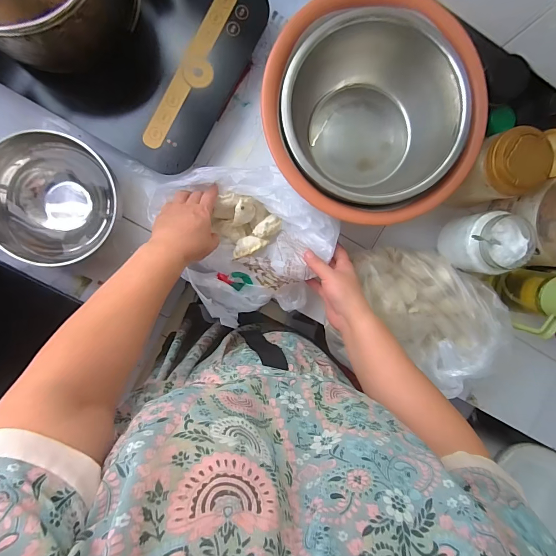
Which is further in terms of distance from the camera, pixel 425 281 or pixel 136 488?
pixel 425 281

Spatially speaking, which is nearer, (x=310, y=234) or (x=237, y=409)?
(x=237, y=409)

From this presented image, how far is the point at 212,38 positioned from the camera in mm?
494

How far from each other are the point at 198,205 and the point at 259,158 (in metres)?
0.149

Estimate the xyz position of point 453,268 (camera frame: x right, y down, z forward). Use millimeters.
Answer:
(286, -15, 552)

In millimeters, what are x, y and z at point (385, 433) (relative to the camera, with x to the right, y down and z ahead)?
(91, 132, 287)

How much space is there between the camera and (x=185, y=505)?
0.204 meters

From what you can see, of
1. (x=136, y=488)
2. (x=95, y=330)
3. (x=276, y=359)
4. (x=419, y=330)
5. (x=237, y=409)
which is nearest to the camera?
(x=136, y=488)

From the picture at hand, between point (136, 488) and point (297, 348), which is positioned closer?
point (136, 488)

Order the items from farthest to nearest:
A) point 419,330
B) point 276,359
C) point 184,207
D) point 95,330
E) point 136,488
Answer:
point 419,330 → point 184,207 → point 276,359 → point 95,330 → point 136,488

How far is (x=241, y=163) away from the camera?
1.839 feet

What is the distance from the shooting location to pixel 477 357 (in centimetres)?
50.9

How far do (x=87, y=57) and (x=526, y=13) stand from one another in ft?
1.831

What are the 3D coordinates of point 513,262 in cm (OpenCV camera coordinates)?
(33.5, -2.2, 48.0)

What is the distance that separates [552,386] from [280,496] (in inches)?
28.56

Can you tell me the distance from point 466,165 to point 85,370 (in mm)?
501

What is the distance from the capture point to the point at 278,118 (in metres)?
0.446

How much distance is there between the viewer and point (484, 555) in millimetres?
199

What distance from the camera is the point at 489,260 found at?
474 millimetres

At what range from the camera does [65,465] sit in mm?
223

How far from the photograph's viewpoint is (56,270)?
542 millimetres

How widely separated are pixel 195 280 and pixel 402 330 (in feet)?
1.037

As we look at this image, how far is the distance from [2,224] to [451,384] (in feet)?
2.232
